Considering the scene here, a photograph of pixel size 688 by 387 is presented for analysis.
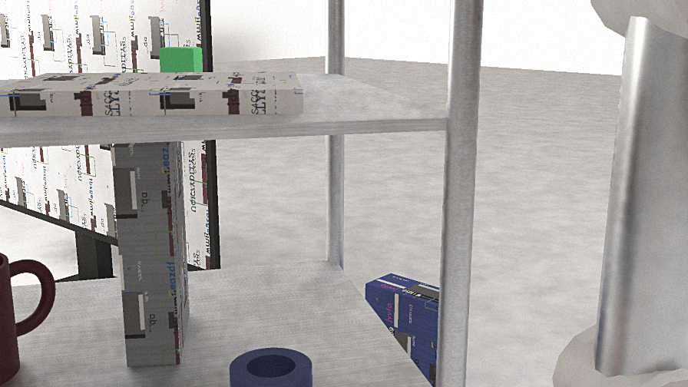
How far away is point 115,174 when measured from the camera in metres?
0.489

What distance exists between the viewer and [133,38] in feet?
3.024

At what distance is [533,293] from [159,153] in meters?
0.829

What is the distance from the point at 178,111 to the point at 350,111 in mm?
101

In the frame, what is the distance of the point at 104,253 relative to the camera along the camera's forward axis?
1.103 m

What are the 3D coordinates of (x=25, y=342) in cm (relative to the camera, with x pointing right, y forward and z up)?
(-24.0, 56.1, -11.2)

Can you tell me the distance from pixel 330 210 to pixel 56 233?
0.942 meters

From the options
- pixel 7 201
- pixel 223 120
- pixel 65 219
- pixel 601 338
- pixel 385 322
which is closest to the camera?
pixel 223 120

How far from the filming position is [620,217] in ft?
1.666

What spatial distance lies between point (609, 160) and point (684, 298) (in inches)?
70.89

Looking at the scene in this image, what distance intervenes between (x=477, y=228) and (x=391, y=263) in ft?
0.949

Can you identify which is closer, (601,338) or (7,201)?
(601,338)

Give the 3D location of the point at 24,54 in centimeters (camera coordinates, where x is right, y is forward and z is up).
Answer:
(-47.4, 110.2, 20.5)

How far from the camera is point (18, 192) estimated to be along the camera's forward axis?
1.196 m

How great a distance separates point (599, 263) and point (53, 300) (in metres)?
1.016

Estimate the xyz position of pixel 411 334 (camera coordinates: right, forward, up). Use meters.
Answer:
(0.066, 0.732, -0.139)

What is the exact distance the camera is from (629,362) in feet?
1.695

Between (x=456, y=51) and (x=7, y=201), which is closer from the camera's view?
(x=456, y=51)

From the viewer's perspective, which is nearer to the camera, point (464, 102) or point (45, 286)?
point (464, 102)

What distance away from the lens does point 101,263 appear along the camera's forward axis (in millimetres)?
1103

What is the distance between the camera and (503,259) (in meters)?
1.336

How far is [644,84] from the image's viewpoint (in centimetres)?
47.8

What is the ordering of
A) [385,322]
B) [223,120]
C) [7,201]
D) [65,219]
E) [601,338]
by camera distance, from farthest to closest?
1. [7,201]
2. [65,219]
3. [385,322]
4. [601,338]
5. [223,120]
